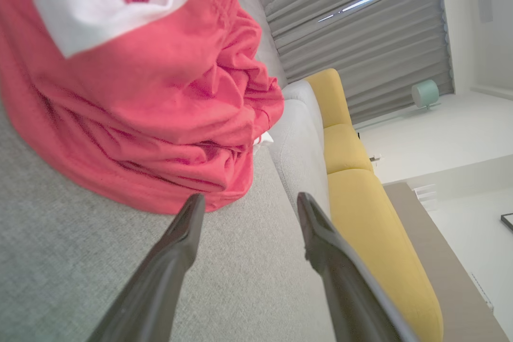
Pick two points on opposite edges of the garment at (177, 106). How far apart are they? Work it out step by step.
Actual size ≈ 19.9 cm
Edges: (4, 106), (282, 106)
Size in pixels = 282 − 4 = 278 px
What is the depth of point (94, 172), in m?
0.119
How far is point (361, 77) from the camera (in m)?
3.221
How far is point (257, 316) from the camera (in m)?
0.233
